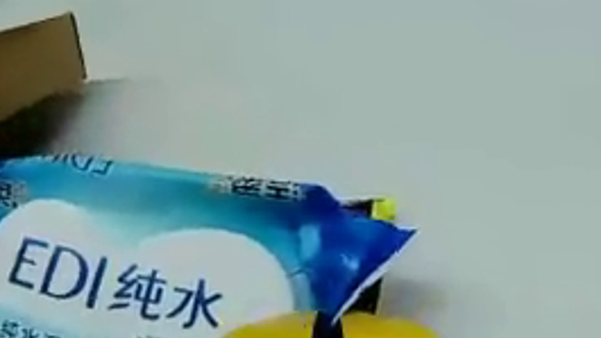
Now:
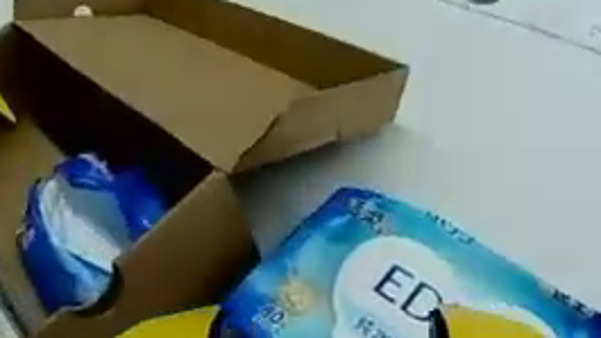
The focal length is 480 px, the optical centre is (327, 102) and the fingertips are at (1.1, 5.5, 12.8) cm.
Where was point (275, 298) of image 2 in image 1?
out of view
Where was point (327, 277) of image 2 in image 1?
out of view
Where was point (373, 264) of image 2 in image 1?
[5, 249]
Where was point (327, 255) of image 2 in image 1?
out of view
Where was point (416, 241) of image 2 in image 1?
[46, 198]
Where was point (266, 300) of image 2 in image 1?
out of view
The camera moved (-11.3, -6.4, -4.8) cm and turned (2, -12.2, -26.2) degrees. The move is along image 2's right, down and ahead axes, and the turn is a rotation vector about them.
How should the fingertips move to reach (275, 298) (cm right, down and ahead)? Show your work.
In image 1: out of view, so can't triangulate
Depth by eye ≈ 19.7 cm
Right of the camera ≈ -2.3 cm
Down from the camera ≈ 8.6 cm
Offset = (right, down, depth) - fingertips = (-2.3, 8.6, 19.7) - (1.1, 5.5, 12.8) = (-3.4, 3.1, 6.9) cm
Is that point where the fingertips would close? no
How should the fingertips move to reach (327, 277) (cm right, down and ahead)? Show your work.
In image 1: out of view, so can't triangulate
Depth by eye ≈ 20.2 cm
Right of the camera ≈ 0.0 cm
Down from the camera ≈ 7.7 cm
Offset = (right, down, depth) - fingertips = (0.0, 7.7, 20.2) - (1.1, 5.5, 12.8) = (-1.1, 2.2, 7.4) cm
Is that point where the fingertips would close? no
